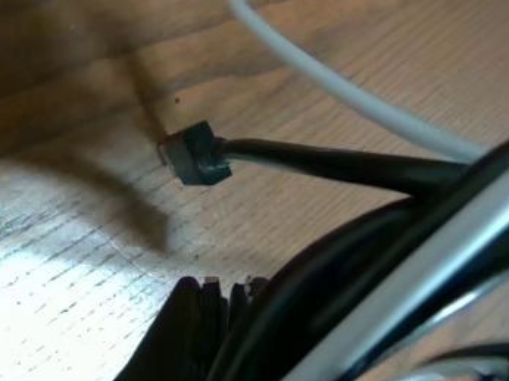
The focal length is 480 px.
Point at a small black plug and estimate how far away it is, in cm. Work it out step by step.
Position in the image: (200, 169)
Opposite edges: (184, 128), (209, 185)
Size in pixels = √((209 − 184)² + (185 − 128)²) = 62 px
Real size ≈ 1.8 cm
Depth = focal length × real size ÷ size in pixels = 480 × 1.8 ÷ 62 = 13.9 cm
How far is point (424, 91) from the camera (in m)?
0.21
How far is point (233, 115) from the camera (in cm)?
15.2
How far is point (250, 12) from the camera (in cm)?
14.6
